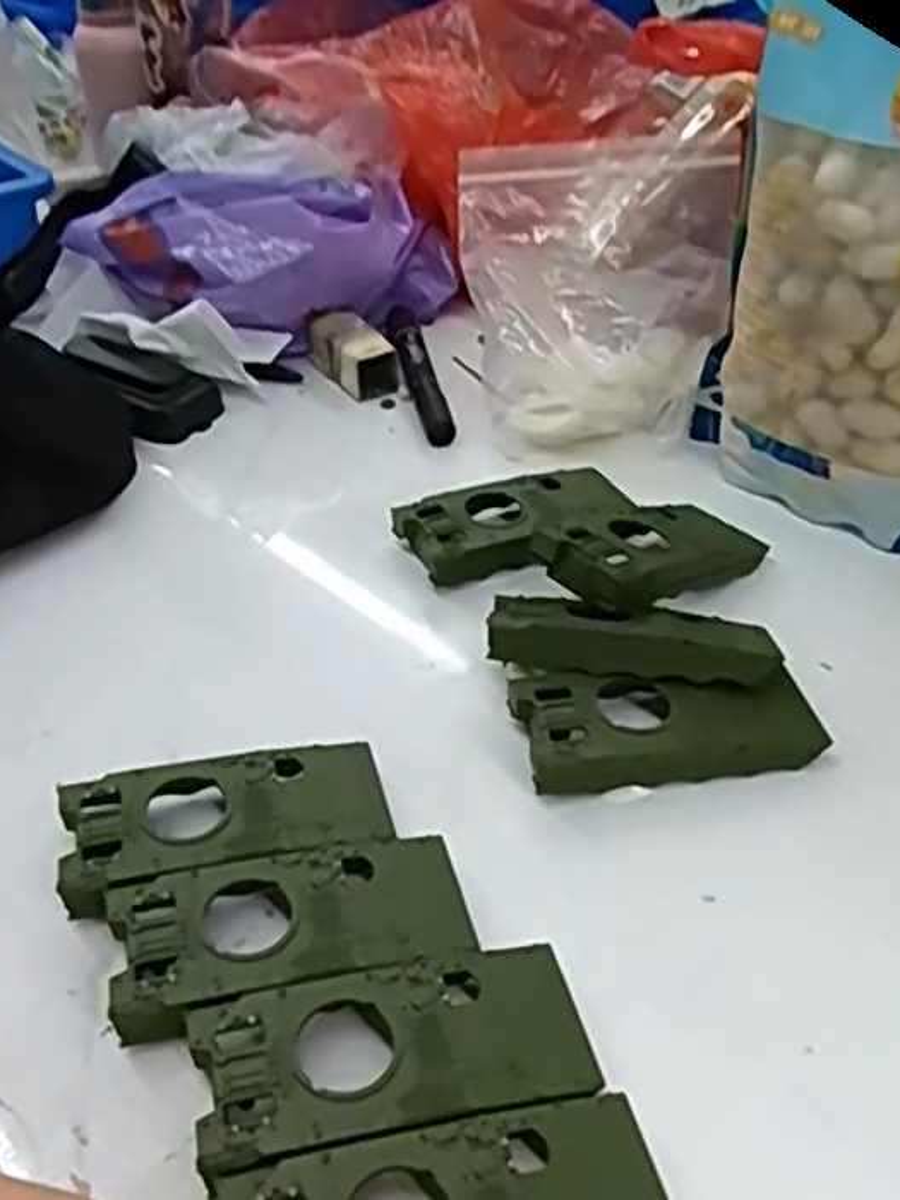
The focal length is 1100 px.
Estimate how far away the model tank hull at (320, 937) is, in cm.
33.0
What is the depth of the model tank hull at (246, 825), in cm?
36.2
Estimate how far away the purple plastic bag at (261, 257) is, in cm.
62.8
